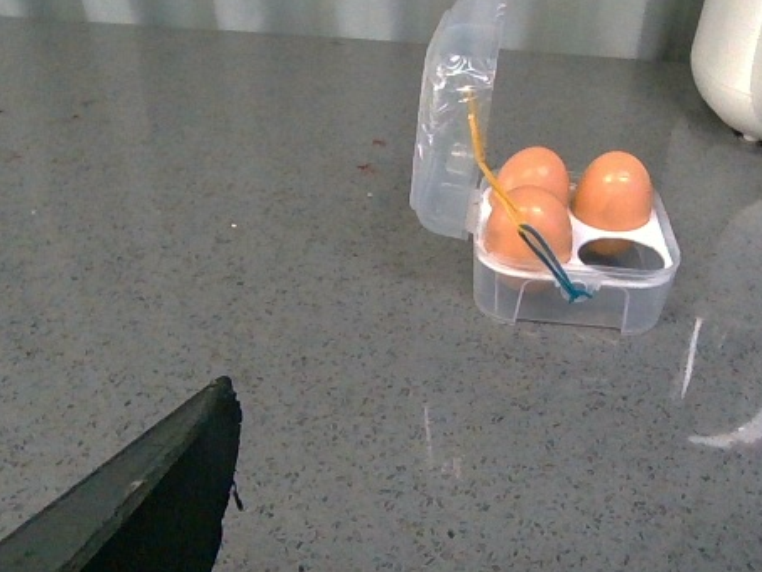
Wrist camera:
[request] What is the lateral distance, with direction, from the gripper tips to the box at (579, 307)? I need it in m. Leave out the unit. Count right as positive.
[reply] +0.054
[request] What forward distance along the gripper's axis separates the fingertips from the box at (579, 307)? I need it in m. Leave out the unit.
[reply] 0.193
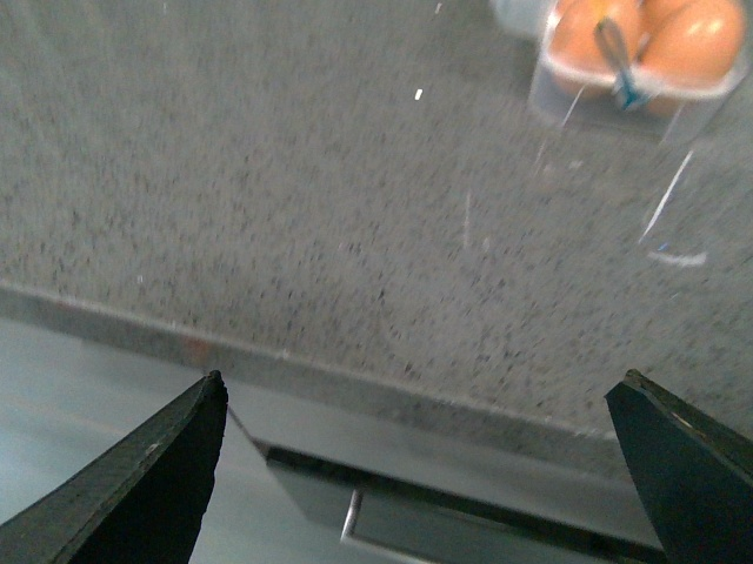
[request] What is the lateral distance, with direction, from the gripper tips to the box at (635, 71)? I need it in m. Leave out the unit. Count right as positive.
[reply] +0.123
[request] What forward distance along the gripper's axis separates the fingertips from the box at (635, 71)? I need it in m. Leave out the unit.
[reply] 0.181
